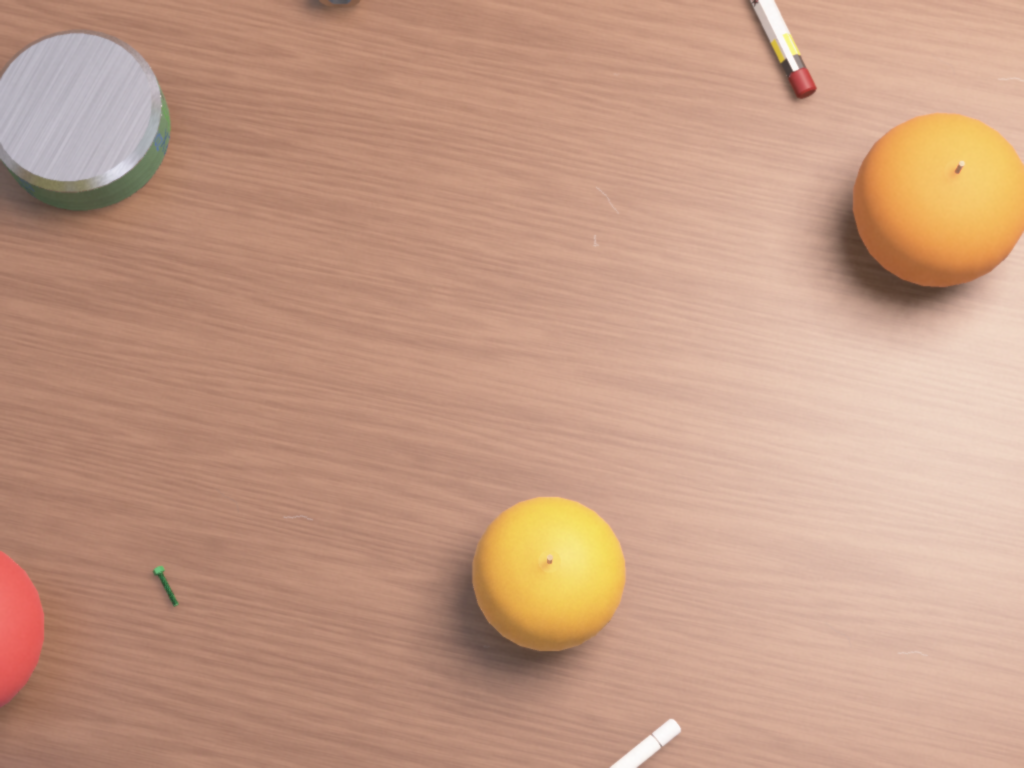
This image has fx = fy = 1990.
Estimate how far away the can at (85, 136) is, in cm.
97.3
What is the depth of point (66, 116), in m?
0.965
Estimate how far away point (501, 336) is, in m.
0.972
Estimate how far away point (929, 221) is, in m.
0.913
